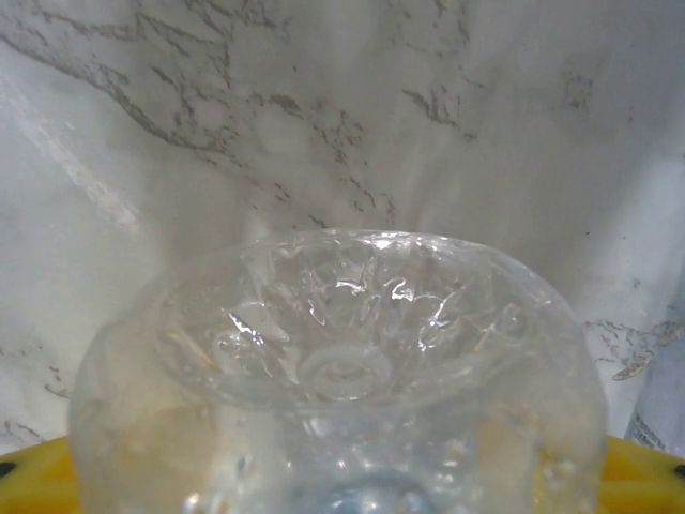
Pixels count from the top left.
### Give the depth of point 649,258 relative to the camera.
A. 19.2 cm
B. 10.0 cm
B.

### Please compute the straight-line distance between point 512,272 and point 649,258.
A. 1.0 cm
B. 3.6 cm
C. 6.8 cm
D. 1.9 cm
B.

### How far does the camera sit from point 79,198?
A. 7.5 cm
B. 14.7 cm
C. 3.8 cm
A.

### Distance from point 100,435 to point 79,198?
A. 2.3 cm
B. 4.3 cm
B.

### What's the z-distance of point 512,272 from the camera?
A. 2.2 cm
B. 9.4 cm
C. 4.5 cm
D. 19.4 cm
B.

